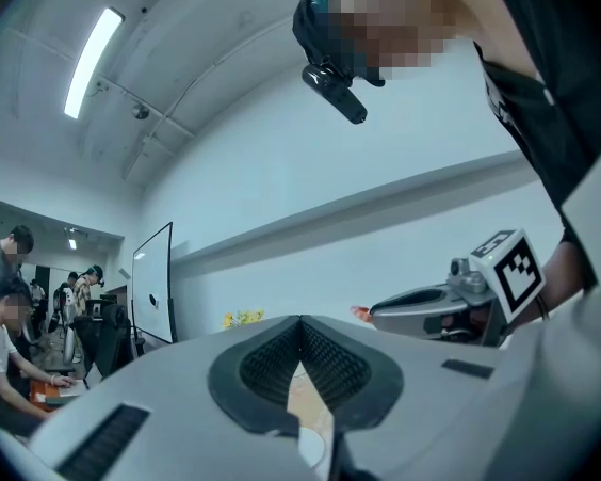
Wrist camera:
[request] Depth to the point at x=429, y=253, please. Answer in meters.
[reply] I'd estimate 0.620 meters.
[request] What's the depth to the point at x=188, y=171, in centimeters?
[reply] Estimated at 141.8 centimeters.
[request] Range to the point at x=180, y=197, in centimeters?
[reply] 137.3 centimeters from the camera.
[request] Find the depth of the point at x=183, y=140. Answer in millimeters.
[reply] It's roughly 1626 millimeters from the lens.
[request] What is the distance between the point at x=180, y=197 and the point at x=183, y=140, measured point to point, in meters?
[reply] Approximately 0.991 meters.
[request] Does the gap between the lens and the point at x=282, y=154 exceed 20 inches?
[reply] Yep
